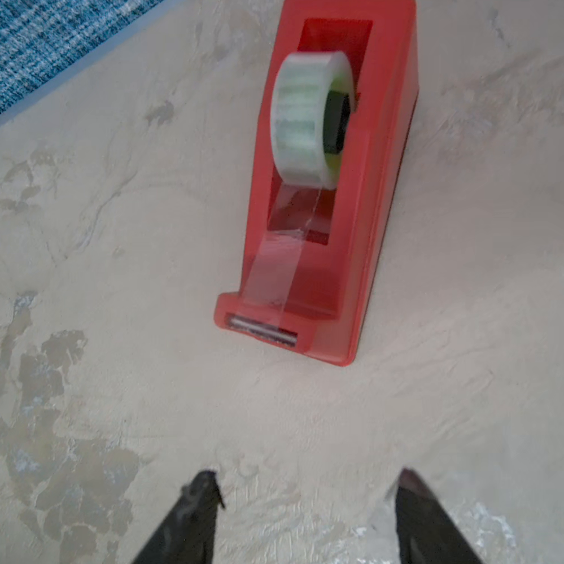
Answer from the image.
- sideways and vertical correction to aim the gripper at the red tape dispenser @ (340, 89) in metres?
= right by 0.013, up by 0.084
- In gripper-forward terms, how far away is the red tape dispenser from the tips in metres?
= 0.111
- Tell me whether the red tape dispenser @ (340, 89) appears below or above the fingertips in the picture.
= above
